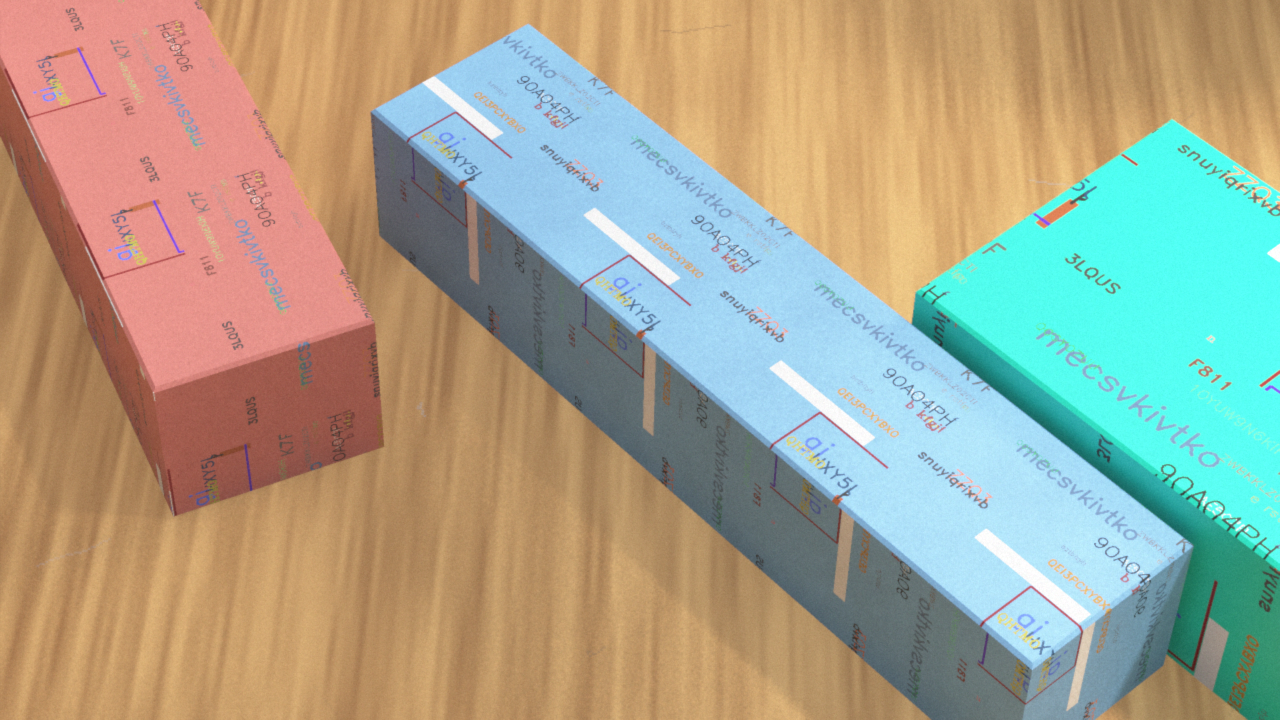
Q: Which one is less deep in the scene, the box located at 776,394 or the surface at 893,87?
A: The box located at 776,394
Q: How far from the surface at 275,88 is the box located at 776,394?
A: Roughly 7.0 inches
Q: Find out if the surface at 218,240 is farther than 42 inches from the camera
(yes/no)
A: No
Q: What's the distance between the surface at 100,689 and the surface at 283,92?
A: Roughly 6.9 inches
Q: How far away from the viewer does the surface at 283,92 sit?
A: Roughly 27.1 inches
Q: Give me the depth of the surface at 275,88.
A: Roughly 27.1 inches
